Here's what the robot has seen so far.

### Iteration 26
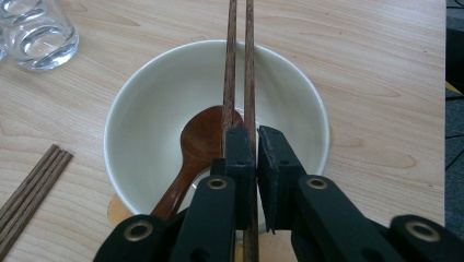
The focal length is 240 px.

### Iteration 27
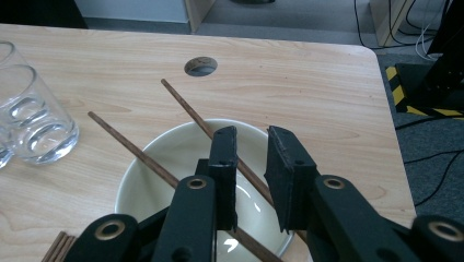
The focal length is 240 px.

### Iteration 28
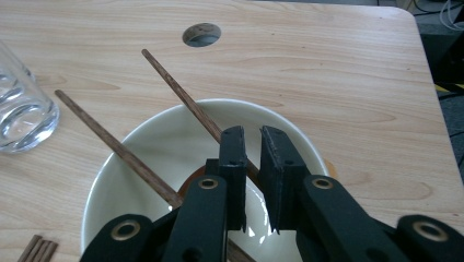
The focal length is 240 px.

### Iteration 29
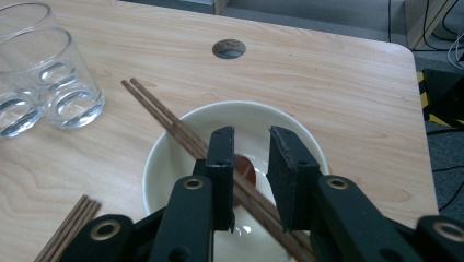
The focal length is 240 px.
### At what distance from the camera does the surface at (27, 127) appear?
27.0 centimeters

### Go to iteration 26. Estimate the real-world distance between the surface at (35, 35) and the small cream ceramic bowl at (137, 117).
17.1 centimeters

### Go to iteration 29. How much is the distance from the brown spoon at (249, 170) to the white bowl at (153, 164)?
7.9 centimeters

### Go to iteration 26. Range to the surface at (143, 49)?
24.6 centimeters

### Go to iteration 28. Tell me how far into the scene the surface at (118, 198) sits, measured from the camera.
13.2 centimeters

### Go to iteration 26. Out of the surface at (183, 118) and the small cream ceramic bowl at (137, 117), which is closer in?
the small cream ceramic bowl at (137, 117)

